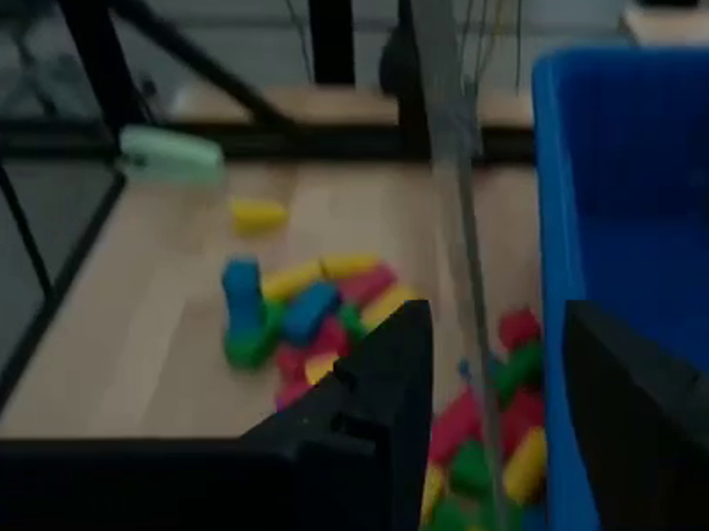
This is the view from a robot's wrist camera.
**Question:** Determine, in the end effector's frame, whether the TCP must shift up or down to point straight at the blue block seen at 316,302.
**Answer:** down

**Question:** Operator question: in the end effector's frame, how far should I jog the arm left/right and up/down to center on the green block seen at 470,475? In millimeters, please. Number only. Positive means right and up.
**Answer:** 13, -267

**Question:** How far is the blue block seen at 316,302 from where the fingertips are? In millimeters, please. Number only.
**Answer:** 449

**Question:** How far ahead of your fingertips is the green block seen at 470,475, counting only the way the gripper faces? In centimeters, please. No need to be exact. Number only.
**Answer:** 24

